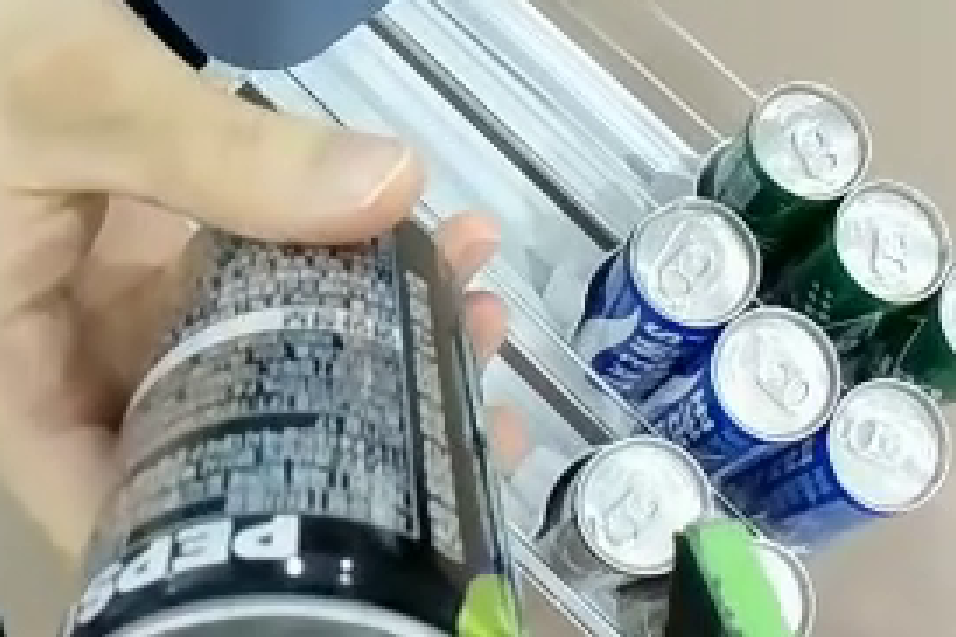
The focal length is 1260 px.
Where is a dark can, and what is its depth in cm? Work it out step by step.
Pixel: (779, 173)
Edge pixels: (747, 124), (835, 199)
Apparent size = √((835 − 747)² + (199 − 124)²) = 116 px
Actual size ≈ 4.7 cm
Distance from the camera = focal length × actual size / apparent size = 1260 × 4.7 / 116 = 51.1 cm
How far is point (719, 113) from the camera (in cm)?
64.3
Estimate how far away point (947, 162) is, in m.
0.64
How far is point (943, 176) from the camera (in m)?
0.63
